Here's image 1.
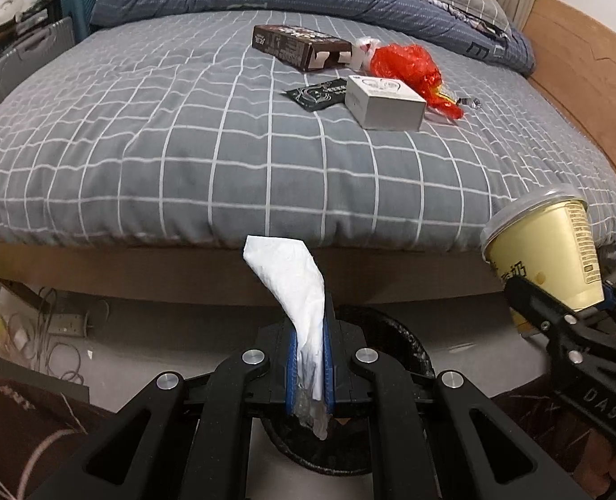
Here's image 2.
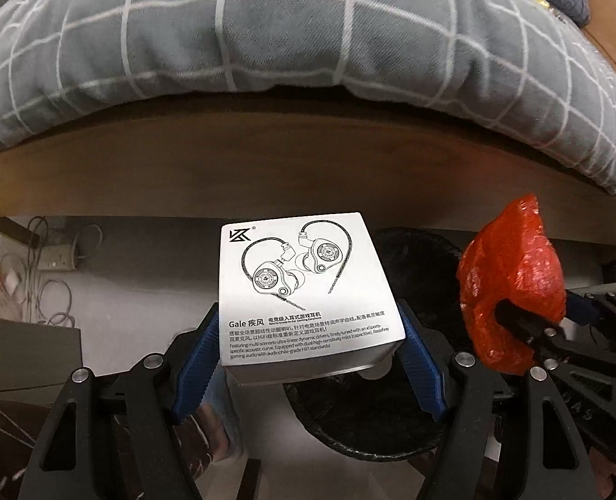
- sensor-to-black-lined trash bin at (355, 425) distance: 29cm.
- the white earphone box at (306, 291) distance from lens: 11cm.
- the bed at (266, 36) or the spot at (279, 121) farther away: The spot at (279, 121).
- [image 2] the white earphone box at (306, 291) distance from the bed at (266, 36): 10cm.
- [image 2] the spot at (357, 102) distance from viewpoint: 15cm.
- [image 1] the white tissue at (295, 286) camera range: 11cm.
